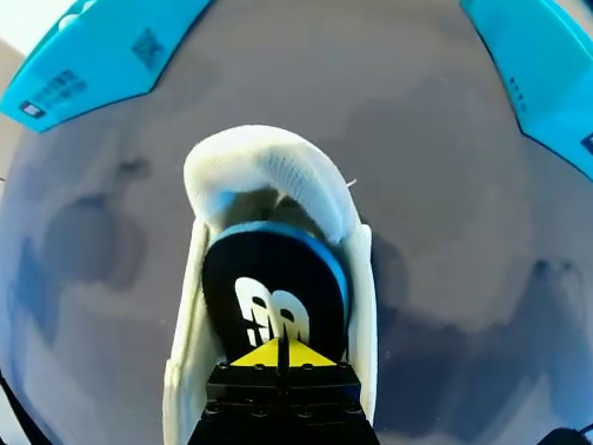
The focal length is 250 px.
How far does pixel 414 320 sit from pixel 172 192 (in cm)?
21.4

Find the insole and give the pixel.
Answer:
[274, 290]

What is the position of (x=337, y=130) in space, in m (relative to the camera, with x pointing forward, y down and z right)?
(0.185, -0.073, 0.032)

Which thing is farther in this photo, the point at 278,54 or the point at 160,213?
the point at 278,54

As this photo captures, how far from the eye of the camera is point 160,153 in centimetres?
20.0

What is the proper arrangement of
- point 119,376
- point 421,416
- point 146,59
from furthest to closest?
point 146,59 → point 119,376 → point 421,416

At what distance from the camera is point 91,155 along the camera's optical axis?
0.716 feet

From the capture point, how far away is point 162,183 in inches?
7.60

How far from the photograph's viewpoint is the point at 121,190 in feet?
0.653

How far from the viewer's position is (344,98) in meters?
0.191

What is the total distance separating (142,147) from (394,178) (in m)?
0.230

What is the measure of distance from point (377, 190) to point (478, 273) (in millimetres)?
104

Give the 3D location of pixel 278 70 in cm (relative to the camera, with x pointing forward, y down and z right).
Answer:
(20.5, -14.7, -1.5)

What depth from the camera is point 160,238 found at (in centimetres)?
18.3

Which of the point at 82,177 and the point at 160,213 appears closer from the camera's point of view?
the point at 160,213

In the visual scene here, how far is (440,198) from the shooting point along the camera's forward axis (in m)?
0.166

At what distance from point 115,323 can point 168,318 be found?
0.227 ft

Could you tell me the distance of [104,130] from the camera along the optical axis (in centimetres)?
22.4
